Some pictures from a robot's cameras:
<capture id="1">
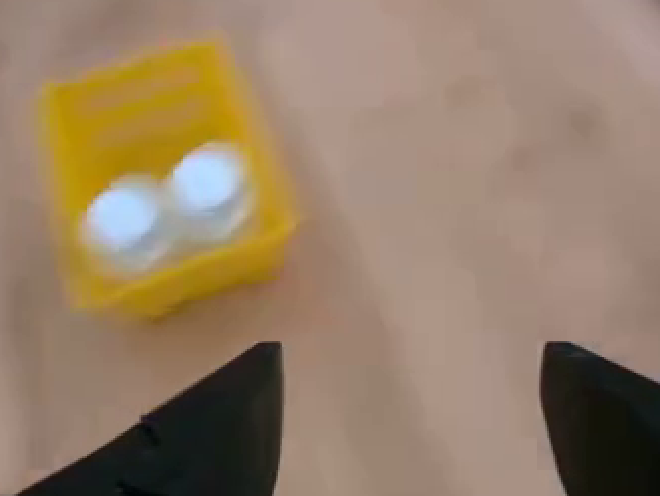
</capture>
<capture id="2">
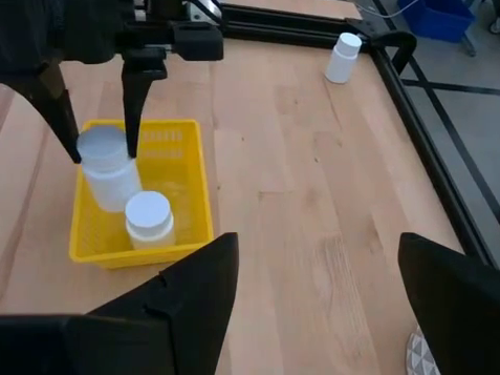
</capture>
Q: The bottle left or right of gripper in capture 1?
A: Left
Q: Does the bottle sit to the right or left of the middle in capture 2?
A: Left
